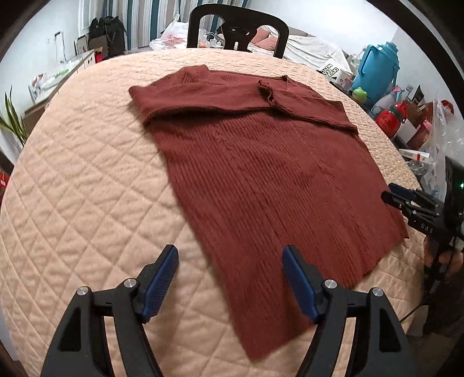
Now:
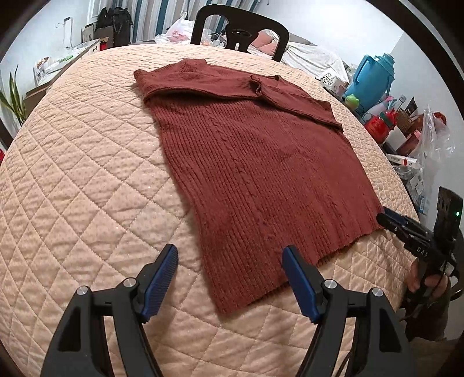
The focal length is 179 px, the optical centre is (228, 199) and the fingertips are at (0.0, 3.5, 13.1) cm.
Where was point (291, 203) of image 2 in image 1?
[319, 237]
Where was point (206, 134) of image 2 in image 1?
[220, 163]
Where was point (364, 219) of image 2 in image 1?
[387, 235]
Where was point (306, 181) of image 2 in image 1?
[331, 205]
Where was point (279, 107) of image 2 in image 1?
[294, 116]
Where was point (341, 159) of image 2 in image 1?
[361, 169]
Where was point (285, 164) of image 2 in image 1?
[309, 189]
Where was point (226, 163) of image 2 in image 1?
[246, 198]
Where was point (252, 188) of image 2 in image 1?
[277, 226]
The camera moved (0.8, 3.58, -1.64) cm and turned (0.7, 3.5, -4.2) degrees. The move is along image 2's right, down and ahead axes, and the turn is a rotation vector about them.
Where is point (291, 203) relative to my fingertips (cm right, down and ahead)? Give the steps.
Same point in image 1: (319, 237)
Lens distortion: too large to triangulate
Depth ≈ 16.1 cm
Right of the camera ≈ 5.9 cm
Down from the camera ≈ 0.3 cm
Offset = (right, down, depth) − fingertips = (5.9, 0.3, 16.1) − (0.0, 3.5, 13.1) = (5.9, -3.2, 3.0) cm
Would the fingertips close on that exact spot? no
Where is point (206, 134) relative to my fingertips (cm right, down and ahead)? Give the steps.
Same point in image 1: (220, 163)
Lens distortion: too large to triangulate
Depth ≈ 17.3 cm
Right of the camera ≈ -2.3 cm
Down from the camera ≈ -6.6 cm
Offset = (right, down, depth) − fingertips = (-2.3, -6.6, 17.3) − (0.0, 3.5, 13.1) = (-2.3, -10.1, 4.2) cm
Would the fingertips close on that exact spot? no
